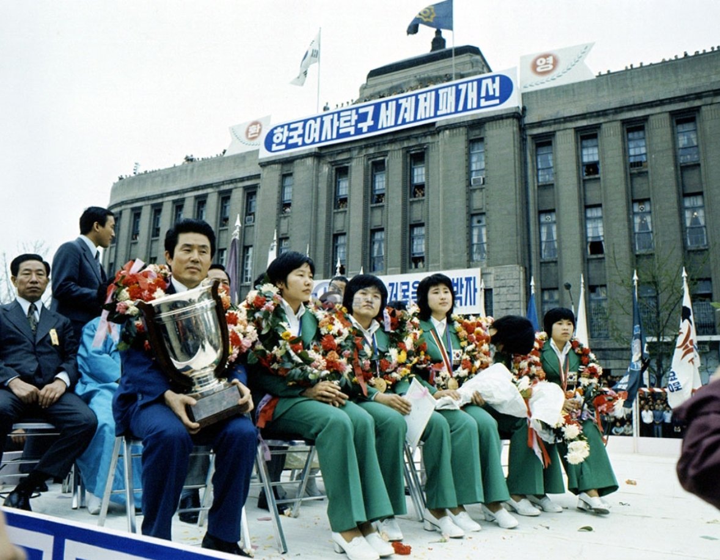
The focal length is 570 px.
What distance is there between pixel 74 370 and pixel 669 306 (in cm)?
2037

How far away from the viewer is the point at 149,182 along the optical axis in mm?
34188

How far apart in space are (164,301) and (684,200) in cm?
2279

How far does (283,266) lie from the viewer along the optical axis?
3943 millimetres

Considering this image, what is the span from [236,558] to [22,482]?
304 centimetres

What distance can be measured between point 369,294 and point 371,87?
1043 inches

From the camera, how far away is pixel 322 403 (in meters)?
3.49

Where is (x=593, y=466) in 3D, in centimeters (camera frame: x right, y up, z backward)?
(198, -158, -487)

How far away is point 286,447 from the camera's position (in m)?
4.46

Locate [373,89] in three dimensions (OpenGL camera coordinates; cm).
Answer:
(66, 958, -2886)

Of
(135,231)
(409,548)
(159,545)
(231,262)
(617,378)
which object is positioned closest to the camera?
(159,545)

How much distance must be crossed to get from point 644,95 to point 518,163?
5175mm

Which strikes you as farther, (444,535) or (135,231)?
(135,231)

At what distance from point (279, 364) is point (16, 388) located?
1.80 meters

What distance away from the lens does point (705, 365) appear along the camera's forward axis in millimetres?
19625

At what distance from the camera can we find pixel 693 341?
41.9 ft

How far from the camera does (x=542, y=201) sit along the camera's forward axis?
917 inches

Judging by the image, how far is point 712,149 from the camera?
20.8 metres

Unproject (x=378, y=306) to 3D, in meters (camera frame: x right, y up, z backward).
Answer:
(0.14, -0.20, -4.37)

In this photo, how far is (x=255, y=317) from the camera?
366cm

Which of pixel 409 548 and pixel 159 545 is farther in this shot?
pixel 409 548

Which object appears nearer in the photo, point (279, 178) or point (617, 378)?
point (617, 378)

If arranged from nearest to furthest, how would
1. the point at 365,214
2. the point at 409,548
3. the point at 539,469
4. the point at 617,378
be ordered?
the point at 409,548 < the point at 539,469 < the point at 617,378 < the point at 365,214
